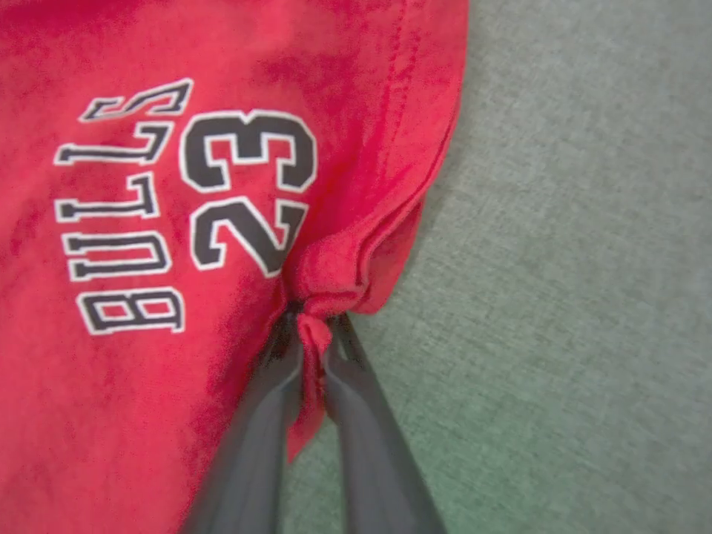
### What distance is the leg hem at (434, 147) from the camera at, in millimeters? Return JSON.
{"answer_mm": 100}

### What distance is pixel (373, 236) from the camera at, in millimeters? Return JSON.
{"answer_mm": 92}

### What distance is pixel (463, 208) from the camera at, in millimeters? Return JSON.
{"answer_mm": 104}

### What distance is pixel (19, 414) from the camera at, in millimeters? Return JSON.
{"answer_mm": 81}

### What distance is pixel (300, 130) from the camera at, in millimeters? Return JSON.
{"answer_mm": 88}

